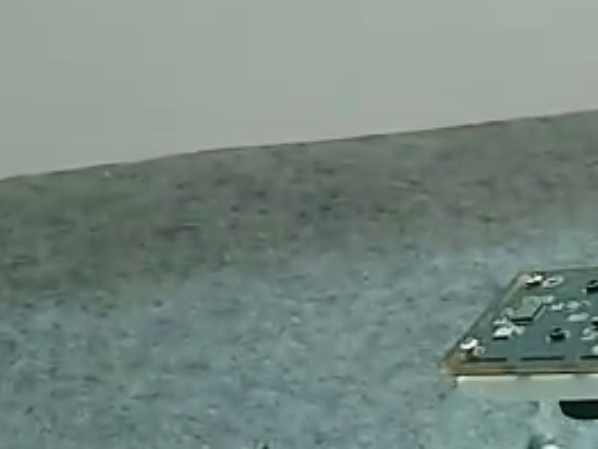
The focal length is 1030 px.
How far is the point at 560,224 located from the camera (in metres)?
0.446

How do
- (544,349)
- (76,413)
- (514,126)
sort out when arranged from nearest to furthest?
(544,349), (76,413), (514,126)

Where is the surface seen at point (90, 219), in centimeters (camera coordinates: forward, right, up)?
(43.2, -8.7, 0.2)

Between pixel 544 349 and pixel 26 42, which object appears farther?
pixel 26 42

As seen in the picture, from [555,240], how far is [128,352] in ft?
0.620

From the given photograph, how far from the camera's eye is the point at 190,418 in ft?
1.062

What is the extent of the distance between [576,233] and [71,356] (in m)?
0.220

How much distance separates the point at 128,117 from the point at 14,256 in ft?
0.325

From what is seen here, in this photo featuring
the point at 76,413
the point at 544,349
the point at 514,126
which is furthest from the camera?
the point at 514,126

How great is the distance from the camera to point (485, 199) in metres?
0.464

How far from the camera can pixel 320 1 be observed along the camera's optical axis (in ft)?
1.576

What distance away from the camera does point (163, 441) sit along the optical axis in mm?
315

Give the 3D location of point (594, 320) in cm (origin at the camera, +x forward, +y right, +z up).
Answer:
(16.9, 4.9, -1.6)

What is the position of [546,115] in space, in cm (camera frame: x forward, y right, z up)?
(55.0, 13.1, 5.8)

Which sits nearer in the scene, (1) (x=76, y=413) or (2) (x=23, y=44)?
(1) (x=76, y=413)

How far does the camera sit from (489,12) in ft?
1.681

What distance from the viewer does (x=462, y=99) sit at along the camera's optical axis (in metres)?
0.530

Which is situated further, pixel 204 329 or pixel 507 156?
pixel 507 156

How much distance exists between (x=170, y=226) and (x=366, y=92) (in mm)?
136

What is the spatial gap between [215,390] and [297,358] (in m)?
0.033

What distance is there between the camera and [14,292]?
1.257ft

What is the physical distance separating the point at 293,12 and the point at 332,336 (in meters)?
0.176

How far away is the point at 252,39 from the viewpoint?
0.478m
